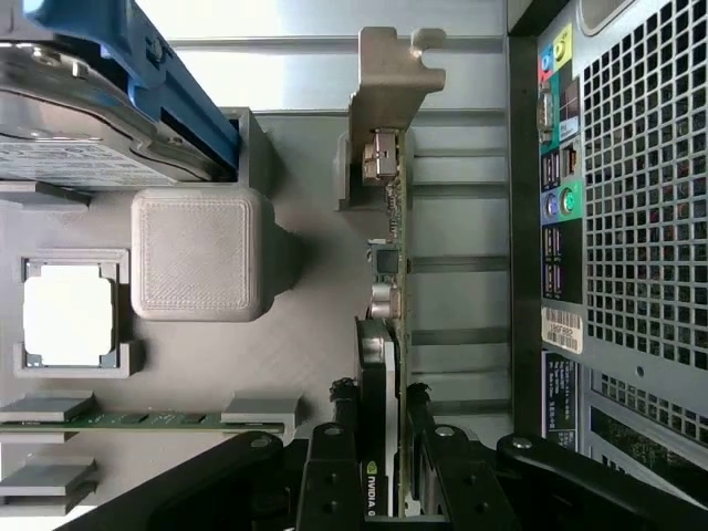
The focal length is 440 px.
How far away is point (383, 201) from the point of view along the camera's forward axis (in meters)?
0.227

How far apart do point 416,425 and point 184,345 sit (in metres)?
0.152

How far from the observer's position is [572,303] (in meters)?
0.191

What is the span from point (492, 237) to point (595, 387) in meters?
0.090

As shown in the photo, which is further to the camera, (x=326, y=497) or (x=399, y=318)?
(x=399, y=318)

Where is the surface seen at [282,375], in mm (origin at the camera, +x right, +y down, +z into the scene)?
(-37, 55, 231)

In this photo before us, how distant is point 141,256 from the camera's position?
3.54 inches

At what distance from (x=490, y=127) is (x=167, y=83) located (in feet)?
0.573

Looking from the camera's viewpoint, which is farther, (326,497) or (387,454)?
(387,454)

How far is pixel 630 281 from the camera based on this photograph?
153 millimetres

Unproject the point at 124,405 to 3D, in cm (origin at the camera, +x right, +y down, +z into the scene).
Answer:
(-12.0, 7.1, 22.8)

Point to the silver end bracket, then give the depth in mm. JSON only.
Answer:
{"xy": [388, 77], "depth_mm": 115}

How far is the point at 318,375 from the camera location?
232 millimetres

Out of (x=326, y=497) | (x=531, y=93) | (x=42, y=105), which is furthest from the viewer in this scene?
(x=531, y=93)

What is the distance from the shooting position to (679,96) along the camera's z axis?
0.129m

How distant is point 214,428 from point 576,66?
9.03 inches

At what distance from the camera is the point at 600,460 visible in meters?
0.205

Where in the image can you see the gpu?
(395,238)

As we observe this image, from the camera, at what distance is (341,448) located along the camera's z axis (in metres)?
0.098
